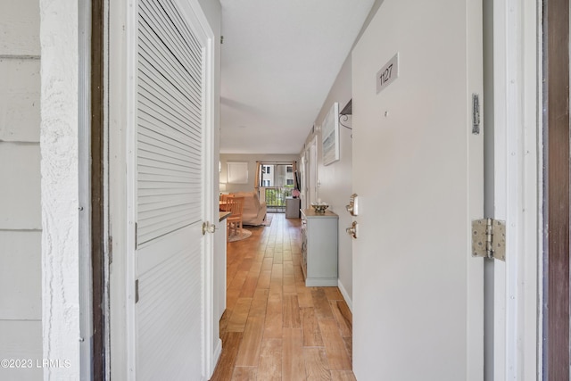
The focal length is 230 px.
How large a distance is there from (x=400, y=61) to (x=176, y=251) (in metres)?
1.16

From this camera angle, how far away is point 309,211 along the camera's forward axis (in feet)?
9.83

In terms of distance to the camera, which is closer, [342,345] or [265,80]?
[342,345]

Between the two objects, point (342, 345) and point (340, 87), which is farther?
point (340, 87)

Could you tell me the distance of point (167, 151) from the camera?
2.88 feet

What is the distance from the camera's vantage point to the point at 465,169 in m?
0.59

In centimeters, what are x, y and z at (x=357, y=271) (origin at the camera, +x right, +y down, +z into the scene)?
(40, 45, 127)

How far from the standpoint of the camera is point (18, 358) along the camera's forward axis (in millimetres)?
480

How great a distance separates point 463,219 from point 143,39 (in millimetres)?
1066

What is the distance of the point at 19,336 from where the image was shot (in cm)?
49

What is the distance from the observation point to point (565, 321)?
487mm

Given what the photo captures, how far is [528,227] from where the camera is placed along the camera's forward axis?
1.71ft

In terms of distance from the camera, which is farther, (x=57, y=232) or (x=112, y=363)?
(x=112, y=363)

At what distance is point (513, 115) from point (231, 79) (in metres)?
2.67

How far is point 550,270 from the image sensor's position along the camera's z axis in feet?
1.66

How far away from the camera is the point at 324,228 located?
8.68ft

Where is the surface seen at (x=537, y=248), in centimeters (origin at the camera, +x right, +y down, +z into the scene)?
(57, 13, 52)

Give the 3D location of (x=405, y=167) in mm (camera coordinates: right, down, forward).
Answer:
(438, -85, 833)

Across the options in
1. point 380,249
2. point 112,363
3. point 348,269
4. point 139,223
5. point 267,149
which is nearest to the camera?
point 112,363

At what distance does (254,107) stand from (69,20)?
3.34 m

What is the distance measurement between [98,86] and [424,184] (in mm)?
912

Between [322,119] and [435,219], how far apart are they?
324 cm

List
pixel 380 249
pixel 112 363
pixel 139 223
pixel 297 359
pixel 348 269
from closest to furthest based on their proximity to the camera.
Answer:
pixel 112 363, pixel 139 223, pixel 380 249, pixel 297 359, pixel 348 269
